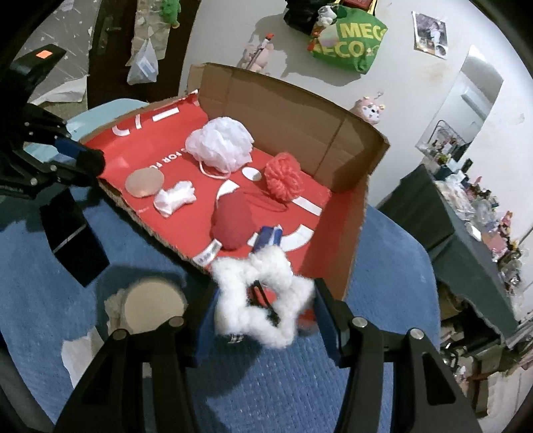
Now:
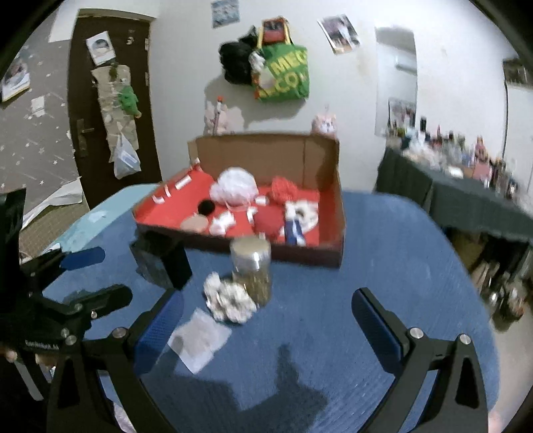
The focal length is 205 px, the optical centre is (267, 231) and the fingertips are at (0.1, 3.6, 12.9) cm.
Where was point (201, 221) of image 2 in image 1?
[154, 180]
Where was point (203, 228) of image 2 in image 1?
[149, 193]
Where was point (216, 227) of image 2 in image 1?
[161, 202]
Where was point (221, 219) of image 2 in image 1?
[175, 190]
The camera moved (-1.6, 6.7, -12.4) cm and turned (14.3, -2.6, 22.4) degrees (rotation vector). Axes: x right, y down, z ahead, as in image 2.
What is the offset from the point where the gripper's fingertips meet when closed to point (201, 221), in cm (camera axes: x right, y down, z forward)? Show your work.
In image 1: (154, 180)
Lens distortion: large, but it mostly cancels out here
Corrected for the turn = (154, 180) rotated by (-14.3, 2.6, -22.4) degrees = (165, 275)
Disparity in y = 275 - 221 = 54 px
Pixels from centre = 275 - 231 = 44 px
Depth = (focal length × move down - pixels from centre × move ahead) / disparity = (205 × 6.7 - 44 × (-12.4)) / 54 = (1373.5 - (-545.6)) / 54 = 1919.1 / 54 = 35.5 cm
Right of the camera ≈ -11.9 cm
Down from the camera ≈ -1.8 cm
Offset = (right, down, depth) - fingertips = (-11.9, -1.8, 35.5) - (0.1, 3.6, 12.9) = (-12.0, -5.4, 22.6) cm
Is that point where the fingertips would close? no
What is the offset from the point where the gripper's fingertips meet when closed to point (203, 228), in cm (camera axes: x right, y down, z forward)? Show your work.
In image 1: (149, 193)
Lens distortion: large, but it mostly cancels out here
Corrected for the turn = (149, 193) rotated by (-14.3, 2.6, -22.4) degrees = (164, 289)
Disparity in y = 289 - 228 = 61 px
Pixels from centre = 289 - 231 = 58 px
Depth = (focal length × move down - pixels from centre × move ahead) / disparity = (205 × 6.7 - 58 × (-12.4)) / 61 = (1373.5 - (-719.2)) / 61 = 2092.7 / 61 = 34.3 cm
Right of the camera ≈ -11.1 cm
Down from the camera ≈ -0.5 cm
Offset = (right, down, depth) - fingertips = (-11.1, -0.5, 34.3) - (0.1, 3.6, 12.9) = (-11.2, -4.1, 21.4) cm
Is that point where the fingertips would close? no
